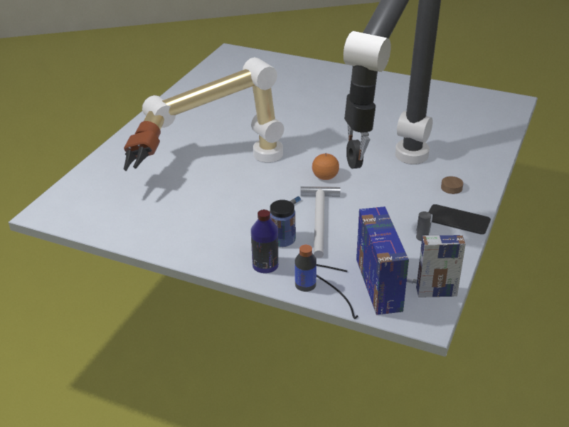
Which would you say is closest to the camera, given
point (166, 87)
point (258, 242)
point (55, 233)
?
point (258, 242)

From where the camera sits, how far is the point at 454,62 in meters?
4.49

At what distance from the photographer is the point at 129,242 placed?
1992 millimetres

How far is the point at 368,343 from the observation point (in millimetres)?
2673

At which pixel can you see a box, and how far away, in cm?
[440,265], 175.5 cm

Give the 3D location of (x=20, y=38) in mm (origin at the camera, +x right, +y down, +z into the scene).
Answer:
(-1657, -1100, 4843)

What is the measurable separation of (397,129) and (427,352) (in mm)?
833

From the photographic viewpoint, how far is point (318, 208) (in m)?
2.06

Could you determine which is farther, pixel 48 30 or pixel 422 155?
pixel 48 30

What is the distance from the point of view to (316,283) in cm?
184.4

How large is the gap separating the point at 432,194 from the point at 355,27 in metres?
3.00

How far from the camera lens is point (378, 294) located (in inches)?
67.95

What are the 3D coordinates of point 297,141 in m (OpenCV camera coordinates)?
(0.041, -0.222, 2.393)

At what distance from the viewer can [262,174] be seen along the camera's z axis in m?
2.24

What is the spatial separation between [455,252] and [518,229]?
61.73 inches

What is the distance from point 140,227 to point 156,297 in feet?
2.89

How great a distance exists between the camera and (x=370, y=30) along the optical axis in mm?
1727

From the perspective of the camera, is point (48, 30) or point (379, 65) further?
point (48, 30)
